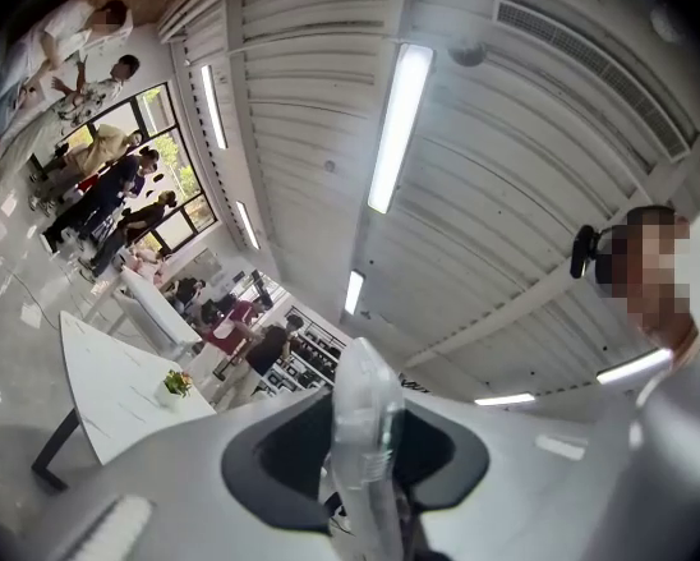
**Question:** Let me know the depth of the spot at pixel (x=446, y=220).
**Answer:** 171 centimetres.

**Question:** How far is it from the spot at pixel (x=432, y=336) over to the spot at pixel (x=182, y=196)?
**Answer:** I get 596 centimetres.

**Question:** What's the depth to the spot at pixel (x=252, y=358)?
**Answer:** I'd say 230 centimetres.

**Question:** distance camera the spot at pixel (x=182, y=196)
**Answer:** Approximately 336 centimetres.

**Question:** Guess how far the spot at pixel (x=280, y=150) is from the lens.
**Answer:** 223 centimetres, roughly.

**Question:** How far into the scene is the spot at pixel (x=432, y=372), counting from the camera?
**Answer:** Around 400 centimetres.

